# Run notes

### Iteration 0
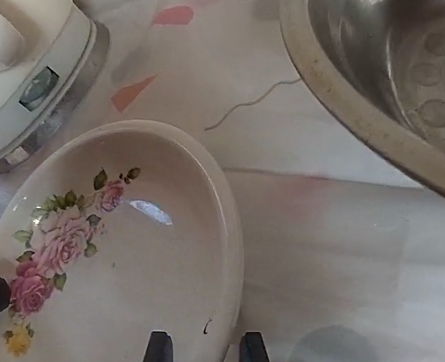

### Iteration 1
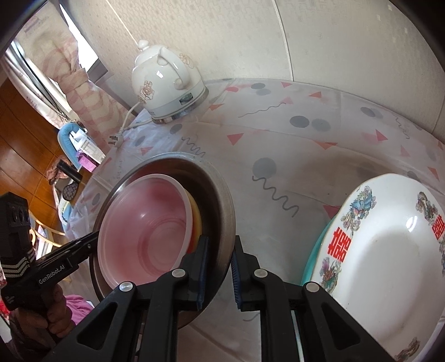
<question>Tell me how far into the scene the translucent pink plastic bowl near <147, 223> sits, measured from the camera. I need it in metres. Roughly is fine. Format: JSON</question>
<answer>{"answer_m": 0.18}</answer>
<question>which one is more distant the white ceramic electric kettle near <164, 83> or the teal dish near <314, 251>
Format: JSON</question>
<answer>{"answer": "white ceramic electric kettle"}</answer>
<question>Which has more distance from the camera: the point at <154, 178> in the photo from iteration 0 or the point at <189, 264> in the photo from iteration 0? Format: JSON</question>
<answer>{"answer": "point at <154, 178> in the photo from iteration 0"}</answer>
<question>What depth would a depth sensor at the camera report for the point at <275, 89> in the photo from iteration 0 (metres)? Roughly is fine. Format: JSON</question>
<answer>{"answer_m": 0.18}</answer>
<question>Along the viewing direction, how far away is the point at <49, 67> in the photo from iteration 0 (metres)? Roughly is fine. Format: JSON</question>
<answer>{"answer_m": 0.23}</answer>
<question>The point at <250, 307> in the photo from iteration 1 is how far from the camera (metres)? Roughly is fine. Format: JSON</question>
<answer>{"answer_m": 0.06}</answer>
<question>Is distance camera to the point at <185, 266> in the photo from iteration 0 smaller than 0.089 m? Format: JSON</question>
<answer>{"answer": false}</answer>
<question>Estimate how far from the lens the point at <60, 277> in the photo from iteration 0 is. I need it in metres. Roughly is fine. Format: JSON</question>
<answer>{"answer_m": 0.18}</answer>
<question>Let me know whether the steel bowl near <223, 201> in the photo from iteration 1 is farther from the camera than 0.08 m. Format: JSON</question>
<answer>{"answer": true}</answer>
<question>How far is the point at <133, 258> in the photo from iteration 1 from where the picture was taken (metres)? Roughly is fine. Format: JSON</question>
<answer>{"answer_m": 0.16}</answer>
